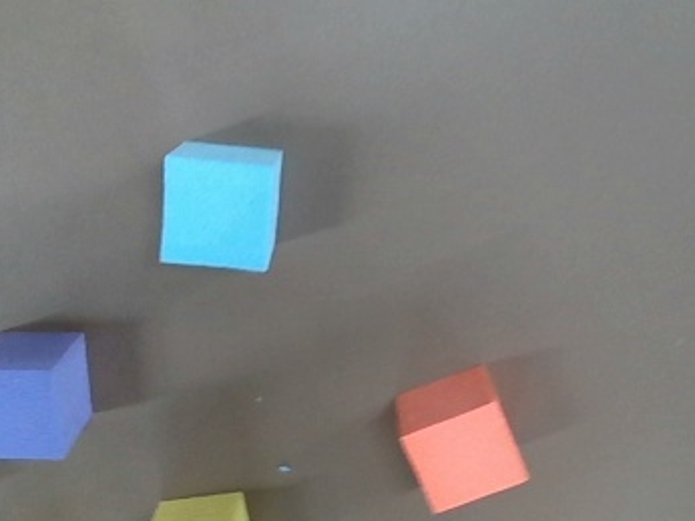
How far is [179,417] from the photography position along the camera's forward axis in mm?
530

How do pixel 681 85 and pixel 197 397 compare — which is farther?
pixel 197 397

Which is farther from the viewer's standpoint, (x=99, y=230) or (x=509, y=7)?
(x=99, y=230)

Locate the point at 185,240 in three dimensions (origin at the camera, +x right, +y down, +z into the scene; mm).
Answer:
(-89, -11, 432)

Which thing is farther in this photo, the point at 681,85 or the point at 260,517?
the point at 260,517

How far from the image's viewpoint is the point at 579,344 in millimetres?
512

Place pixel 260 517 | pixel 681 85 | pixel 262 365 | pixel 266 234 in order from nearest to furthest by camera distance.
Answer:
pixel 266 234
pixel 681 85
pixel 262 365
pixel 260 517

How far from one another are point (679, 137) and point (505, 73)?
116mm

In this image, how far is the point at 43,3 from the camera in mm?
455

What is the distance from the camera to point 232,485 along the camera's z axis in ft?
1.79

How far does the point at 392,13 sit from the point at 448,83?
0.05m

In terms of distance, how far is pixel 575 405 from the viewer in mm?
524

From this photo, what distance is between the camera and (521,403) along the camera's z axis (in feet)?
1.72

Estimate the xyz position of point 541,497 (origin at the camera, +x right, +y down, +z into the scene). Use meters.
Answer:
(0.139, 0.170, 0.545)

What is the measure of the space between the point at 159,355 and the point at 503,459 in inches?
9.18

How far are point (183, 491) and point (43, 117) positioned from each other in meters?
0.27

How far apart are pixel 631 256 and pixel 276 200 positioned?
9.01 inches

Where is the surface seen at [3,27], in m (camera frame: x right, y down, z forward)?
(-0.199, -0.134, 0.459)

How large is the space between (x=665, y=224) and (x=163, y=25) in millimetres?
329

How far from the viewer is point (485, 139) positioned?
0.47m

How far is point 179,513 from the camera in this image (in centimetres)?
53.2

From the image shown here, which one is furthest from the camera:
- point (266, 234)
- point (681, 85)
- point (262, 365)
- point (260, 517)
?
point (260, 517)

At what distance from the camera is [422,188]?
1.586ft
